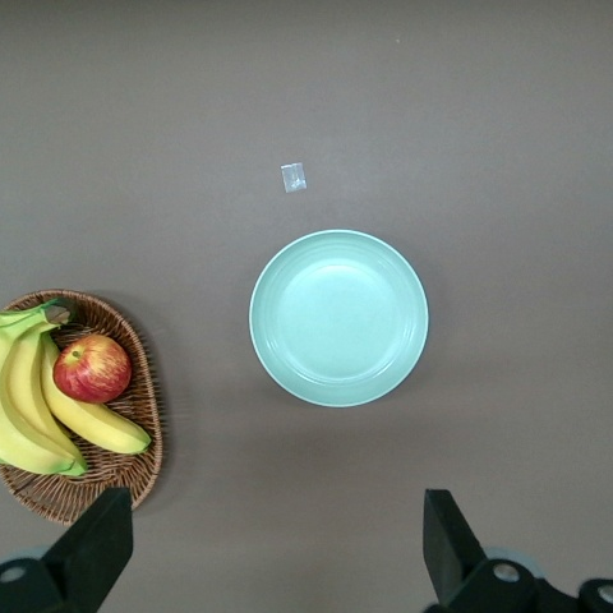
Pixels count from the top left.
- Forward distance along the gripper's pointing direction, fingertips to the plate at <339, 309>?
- 407 millimeters
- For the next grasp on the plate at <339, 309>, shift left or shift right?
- right
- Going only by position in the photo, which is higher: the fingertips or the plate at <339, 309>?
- the plate at <339, 309>
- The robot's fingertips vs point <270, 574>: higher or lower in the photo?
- higher
